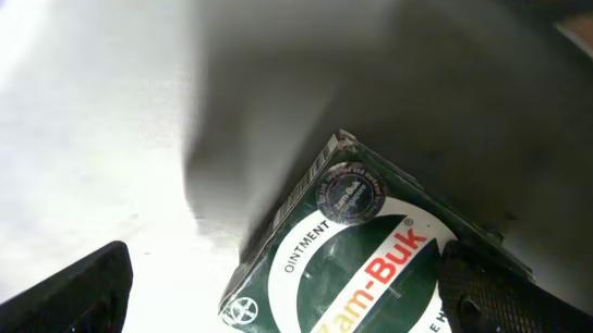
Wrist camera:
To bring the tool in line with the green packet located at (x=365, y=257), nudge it right.
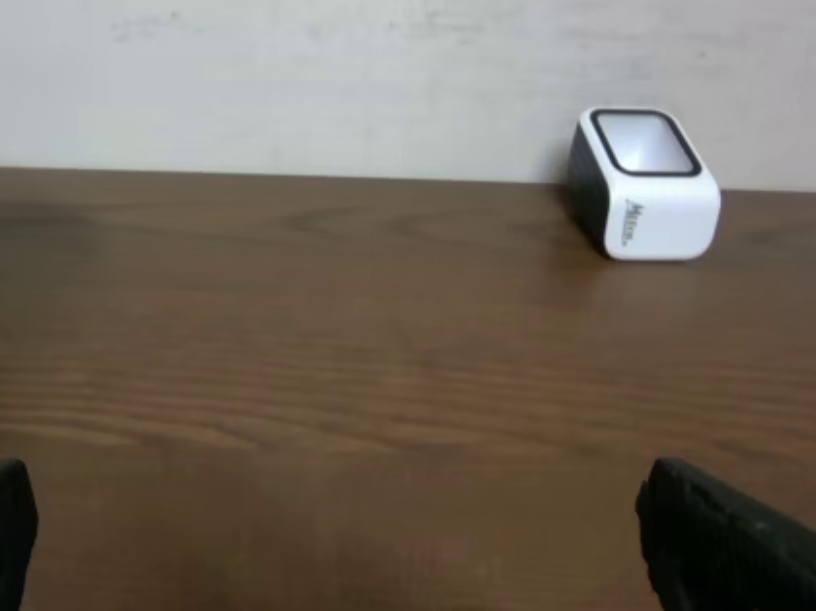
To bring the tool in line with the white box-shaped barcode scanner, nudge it right.
